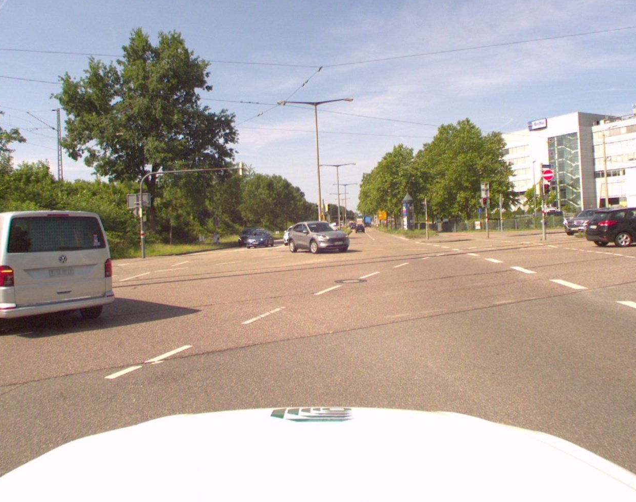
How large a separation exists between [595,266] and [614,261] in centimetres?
153

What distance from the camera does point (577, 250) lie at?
19585 mm

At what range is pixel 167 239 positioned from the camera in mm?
50262

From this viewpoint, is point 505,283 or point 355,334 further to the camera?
point 505,283

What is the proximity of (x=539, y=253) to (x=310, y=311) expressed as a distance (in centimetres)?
1306

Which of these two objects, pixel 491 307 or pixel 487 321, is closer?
pixel 487 321

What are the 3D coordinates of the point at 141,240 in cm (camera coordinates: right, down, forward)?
(-1347, -80, 3715)

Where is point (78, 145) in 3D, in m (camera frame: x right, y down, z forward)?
(-22.56, -9.82, 45.35)

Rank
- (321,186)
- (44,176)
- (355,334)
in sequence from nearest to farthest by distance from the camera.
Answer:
(355,334) < (321,186) < (44,176)

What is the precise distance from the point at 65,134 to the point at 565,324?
5273 cm

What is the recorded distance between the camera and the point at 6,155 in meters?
37.0

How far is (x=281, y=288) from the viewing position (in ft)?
39.6

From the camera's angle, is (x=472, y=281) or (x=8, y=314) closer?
(x=8, y=314)

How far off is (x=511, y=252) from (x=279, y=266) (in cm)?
941

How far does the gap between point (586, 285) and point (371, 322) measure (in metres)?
5.69

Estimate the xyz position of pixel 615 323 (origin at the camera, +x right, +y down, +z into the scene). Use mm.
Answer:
(4110, 973, 7051)

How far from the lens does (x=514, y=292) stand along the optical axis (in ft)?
33.4

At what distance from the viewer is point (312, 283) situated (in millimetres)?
12932

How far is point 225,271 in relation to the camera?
56.4 ft

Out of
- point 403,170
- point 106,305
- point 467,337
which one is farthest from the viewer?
point 403,170

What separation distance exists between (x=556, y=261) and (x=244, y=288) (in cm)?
969

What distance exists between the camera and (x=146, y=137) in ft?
158

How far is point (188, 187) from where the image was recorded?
43.3 metres
